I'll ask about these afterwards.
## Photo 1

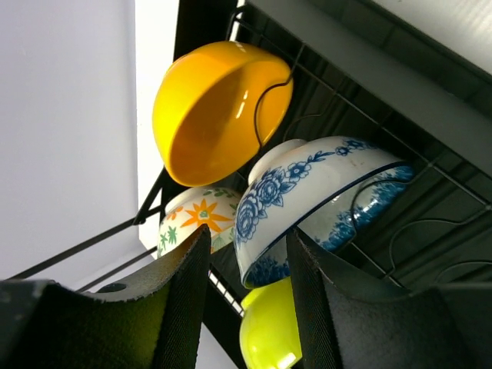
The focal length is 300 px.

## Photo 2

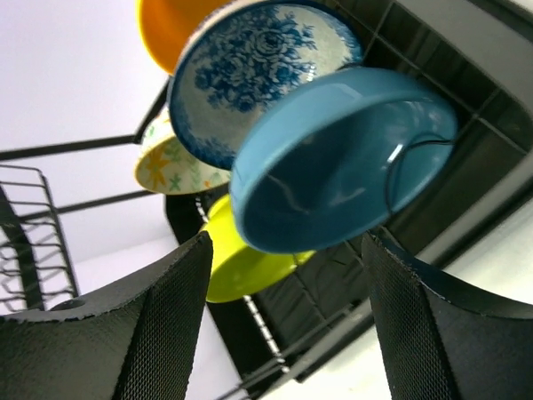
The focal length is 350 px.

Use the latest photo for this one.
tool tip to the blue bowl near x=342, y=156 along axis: 7 centimeters
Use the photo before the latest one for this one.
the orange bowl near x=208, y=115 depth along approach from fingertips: 11 centimeters
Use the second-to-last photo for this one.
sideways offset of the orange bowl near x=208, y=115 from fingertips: 3 centimeters to the left
